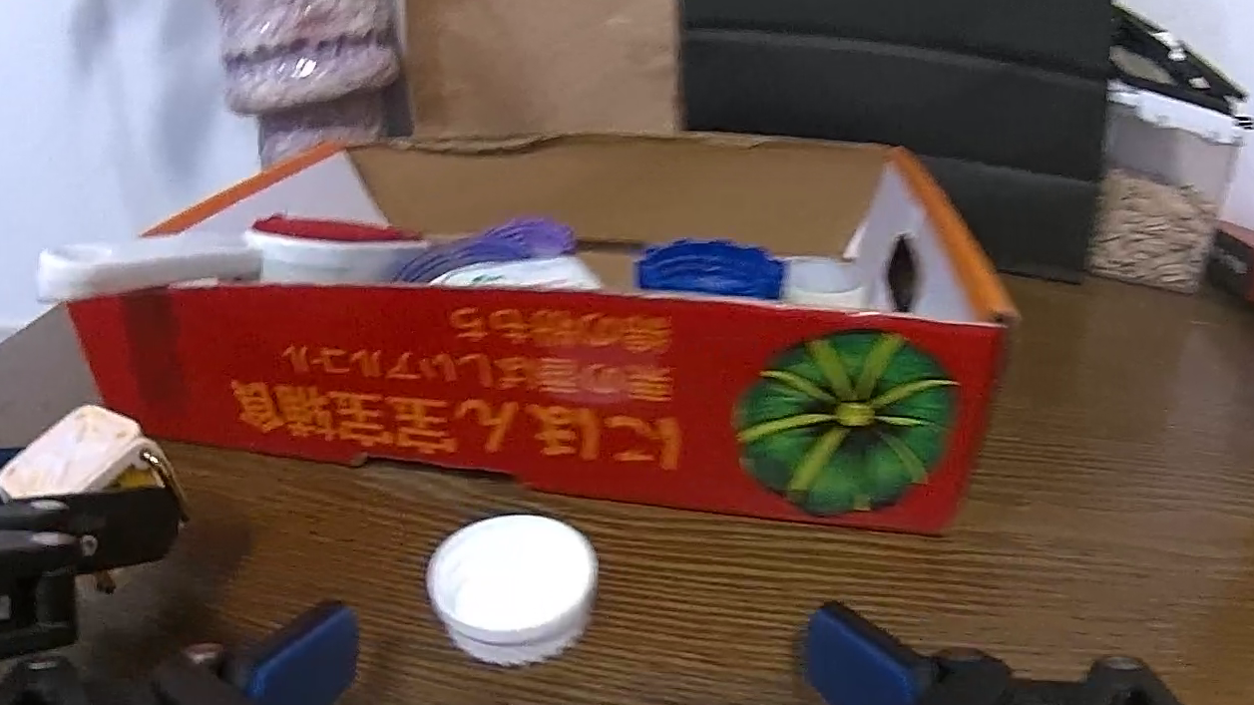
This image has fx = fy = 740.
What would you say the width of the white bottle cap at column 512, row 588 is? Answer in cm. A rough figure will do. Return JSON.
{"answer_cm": 4}
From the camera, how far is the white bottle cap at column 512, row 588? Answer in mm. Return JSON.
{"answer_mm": 177}
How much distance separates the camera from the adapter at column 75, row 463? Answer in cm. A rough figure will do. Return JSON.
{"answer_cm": 16}
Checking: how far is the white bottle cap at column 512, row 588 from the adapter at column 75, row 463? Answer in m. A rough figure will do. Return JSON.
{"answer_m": 0.12}
